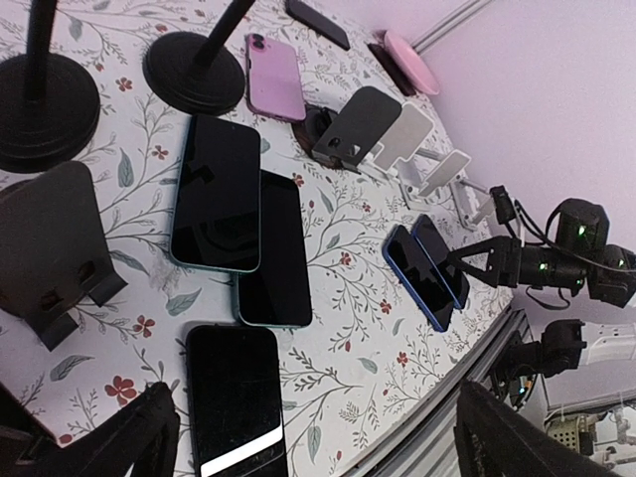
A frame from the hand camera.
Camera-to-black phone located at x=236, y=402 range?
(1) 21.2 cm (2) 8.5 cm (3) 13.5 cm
(1)
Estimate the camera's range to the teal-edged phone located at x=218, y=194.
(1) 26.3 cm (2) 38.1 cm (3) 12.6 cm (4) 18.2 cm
(1)
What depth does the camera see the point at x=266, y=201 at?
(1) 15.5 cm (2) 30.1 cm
(2)
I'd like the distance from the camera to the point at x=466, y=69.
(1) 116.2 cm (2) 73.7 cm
(2)
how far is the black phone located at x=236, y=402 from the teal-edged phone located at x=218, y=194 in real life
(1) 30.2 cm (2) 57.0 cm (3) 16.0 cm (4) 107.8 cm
(3)
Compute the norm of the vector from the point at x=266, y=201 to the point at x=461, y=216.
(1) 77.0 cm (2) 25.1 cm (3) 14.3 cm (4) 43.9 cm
(4)
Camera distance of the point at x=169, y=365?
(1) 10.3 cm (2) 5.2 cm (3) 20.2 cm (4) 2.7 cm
(3)
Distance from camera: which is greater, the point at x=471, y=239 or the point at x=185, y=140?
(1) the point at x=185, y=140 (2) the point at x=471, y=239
(2)
